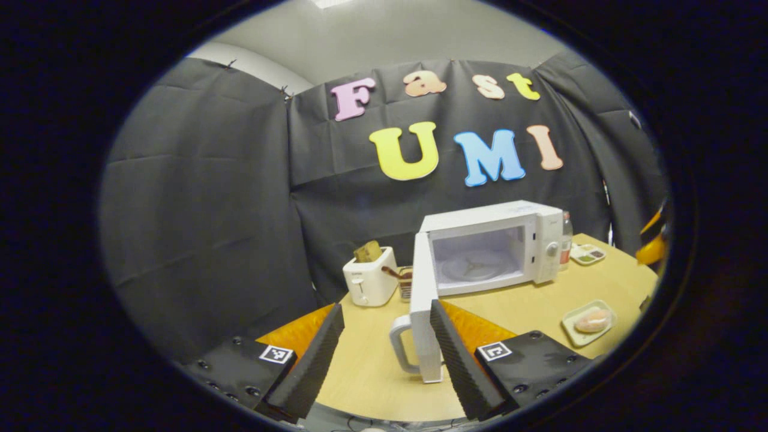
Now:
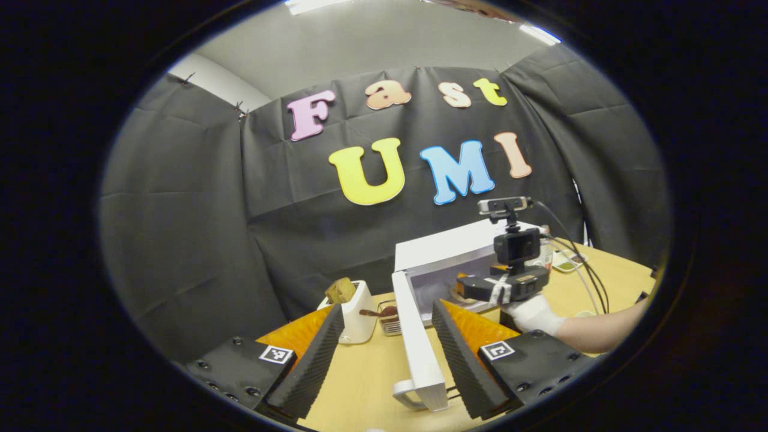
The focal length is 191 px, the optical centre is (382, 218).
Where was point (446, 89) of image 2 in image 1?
[480, 81]
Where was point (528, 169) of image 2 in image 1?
[559, 162]
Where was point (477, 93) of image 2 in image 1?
[510, 86]
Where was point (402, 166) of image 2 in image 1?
[436, 147]
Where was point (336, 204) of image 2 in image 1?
[374, 178]
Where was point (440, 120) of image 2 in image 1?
[474, 109]
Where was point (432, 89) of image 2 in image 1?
[467, 80]
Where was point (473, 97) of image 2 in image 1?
[506, 90]
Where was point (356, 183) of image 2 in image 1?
[393, 160]
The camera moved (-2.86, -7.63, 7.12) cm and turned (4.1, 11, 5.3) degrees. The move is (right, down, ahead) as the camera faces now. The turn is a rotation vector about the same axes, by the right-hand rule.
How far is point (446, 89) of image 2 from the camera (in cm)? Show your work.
Same point in image 1: (480, 81)
Lens distortion: too large to triangulate
Depth by eye ≈ 91.2 cm
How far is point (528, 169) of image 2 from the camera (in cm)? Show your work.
Same point in image 1: (559, 162)
Lens distortion: too large to triangulate
Depth by eye ≈ 90.3 cm
